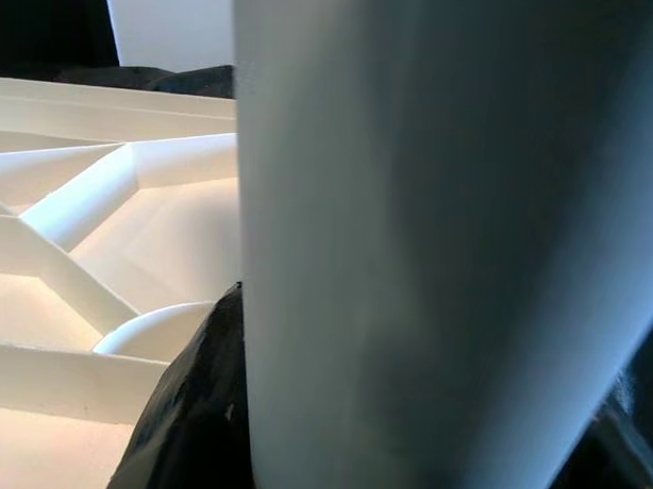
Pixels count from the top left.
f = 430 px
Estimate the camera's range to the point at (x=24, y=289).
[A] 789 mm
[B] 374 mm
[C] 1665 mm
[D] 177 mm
D
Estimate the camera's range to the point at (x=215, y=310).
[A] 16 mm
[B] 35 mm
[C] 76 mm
C
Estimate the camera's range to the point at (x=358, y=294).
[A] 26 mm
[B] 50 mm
B
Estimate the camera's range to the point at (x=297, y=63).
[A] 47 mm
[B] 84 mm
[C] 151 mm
A
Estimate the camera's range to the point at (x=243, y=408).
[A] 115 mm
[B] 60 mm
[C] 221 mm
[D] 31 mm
B
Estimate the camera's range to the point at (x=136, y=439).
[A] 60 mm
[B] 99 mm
A
